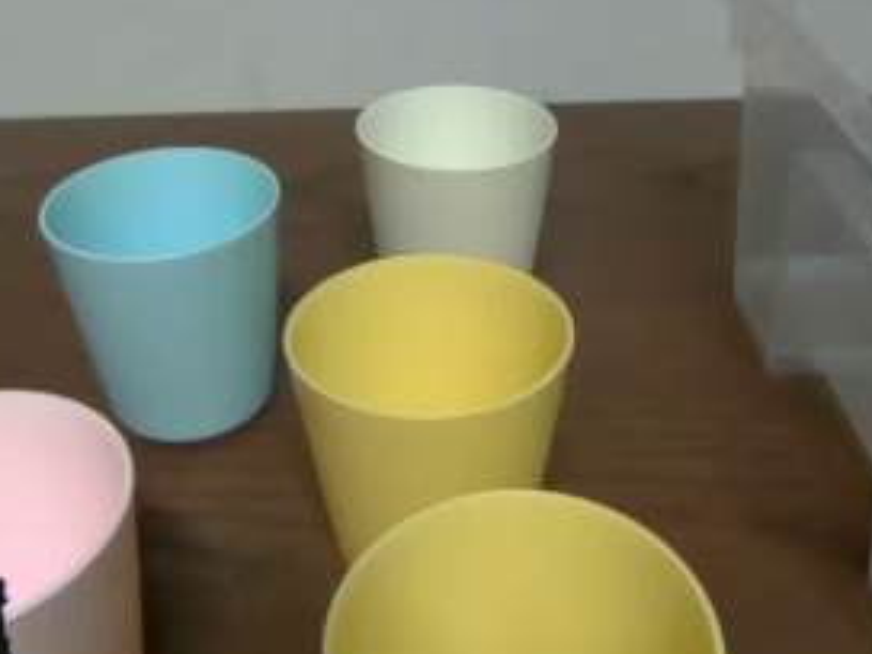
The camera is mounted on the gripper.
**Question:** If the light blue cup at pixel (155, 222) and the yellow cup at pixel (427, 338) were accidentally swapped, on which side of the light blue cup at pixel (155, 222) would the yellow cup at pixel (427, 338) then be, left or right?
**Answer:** left

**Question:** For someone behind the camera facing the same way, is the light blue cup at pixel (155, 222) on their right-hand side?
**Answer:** no

